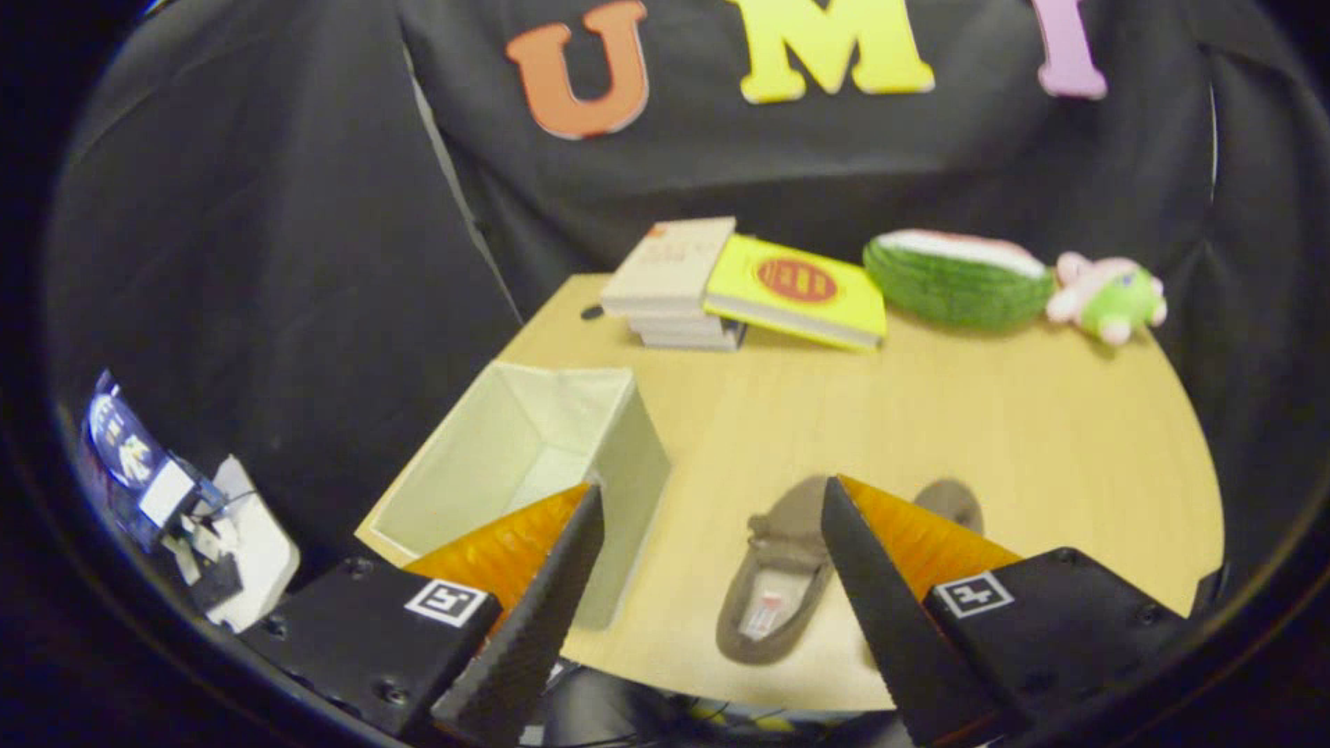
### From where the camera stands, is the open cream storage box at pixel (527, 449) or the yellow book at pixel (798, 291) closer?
The open cream storage box.

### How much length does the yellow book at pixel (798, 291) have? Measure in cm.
25.9 cm.

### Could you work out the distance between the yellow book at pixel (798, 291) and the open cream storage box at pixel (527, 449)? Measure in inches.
17.3 in.

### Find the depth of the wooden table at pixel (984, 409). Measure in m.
0.468 m.

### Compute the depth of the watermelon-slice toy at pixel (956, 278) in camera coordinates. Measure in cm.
55.5 cm.

